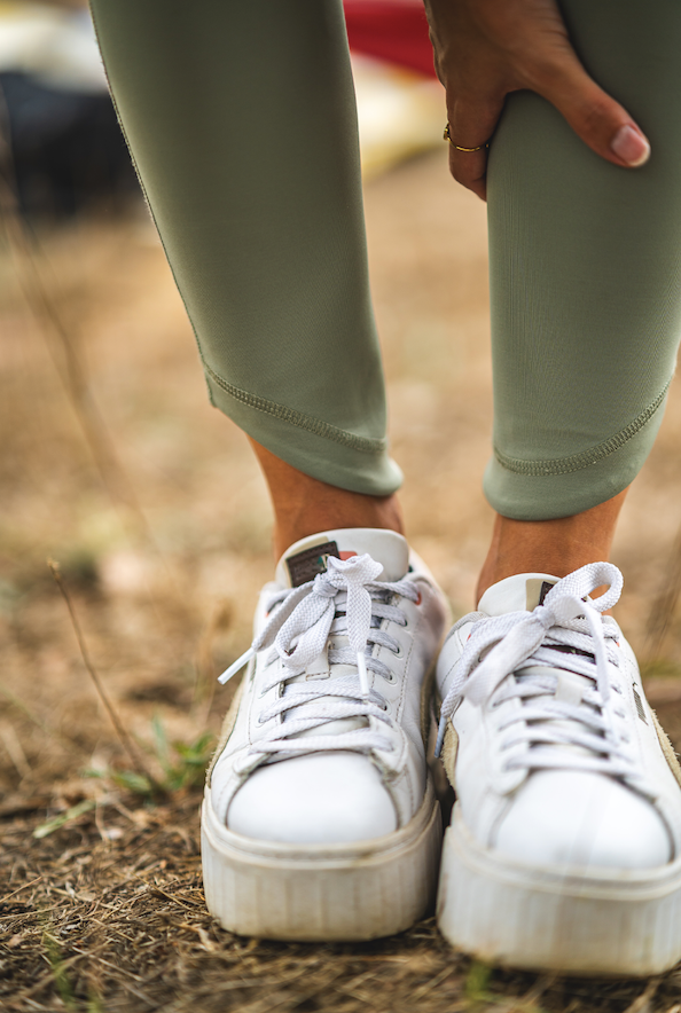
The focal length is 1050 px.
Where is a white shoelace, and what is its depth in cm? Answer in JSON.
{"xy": [541, 677], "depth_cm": 51.4}
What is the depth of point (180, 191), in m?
0.517
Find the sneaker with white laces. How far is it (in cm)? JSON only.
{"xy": [329, 748], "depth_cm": 50.2}
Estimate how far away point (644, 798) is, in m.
0.469
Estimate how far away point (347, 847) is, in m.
0.469
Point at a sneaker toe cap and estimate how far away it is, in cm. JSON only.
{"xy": [582, 824], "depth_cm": 44.9}
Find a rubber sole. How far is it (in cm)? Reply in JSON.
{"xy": [322, 880], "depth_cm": 46.8}
